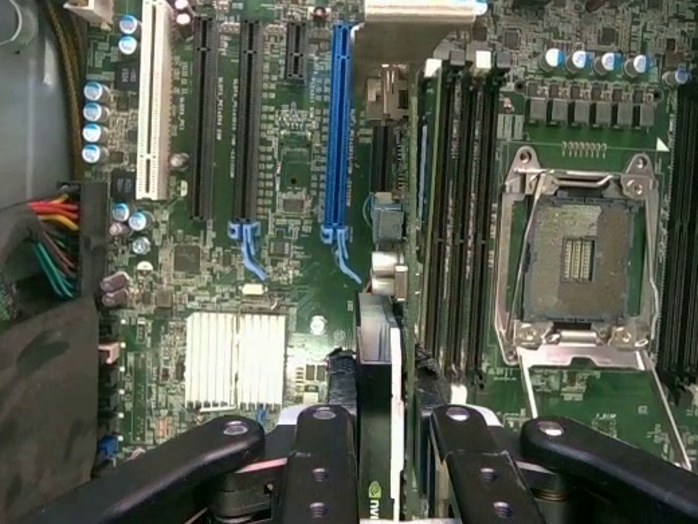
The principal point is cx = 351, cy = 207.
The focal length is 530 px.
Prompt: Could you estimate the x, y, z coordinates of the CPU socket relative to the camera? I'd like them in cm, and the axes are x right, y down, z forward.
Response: [10.7, 2.2, 24.8]

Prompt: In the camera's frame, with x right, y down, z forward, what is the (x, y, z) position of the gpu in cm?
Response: [0.7, 3.7, 13.7]

